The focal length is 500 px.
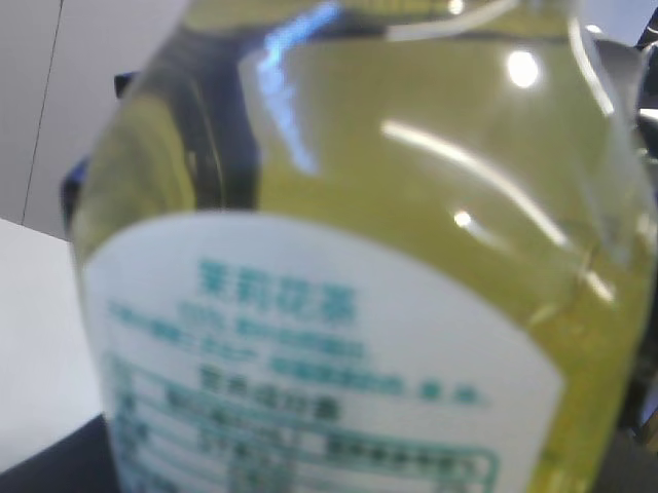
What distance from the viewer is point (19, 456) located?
39.3 centimetres

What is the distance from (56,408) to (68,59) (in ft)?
2.316

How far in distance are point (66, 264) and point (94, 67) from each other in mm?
423

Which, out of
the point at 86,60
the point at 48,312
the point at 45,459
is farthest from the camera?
the point at 86,60

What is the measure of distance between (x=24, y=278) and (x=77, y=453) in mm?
600

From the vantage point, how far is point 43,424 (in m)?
0.427

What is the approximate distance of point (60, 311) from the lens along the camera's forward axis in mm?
557

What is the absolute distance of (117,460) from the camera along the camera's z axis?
6.8 cm

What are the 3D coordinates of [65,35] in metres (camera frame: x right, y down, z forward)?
(-0.477, -0.351, 0.922)

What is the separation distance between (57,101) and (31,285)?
20.09 inches

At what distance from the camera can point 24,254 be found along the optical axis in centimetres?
62.4

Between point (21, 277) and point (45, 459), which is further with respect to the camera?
point (21, 277)

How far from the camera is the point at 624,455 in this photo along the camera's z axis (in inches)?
2.74

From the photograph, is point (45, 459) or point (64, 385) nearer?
point (45, 459)

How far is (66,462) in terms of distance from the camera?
0.068 meters

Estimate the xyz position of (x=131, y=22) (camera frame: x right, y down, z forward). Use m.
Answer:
(-0.324, -0.339, 0.833)

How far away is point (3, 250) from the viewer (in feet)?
2.015
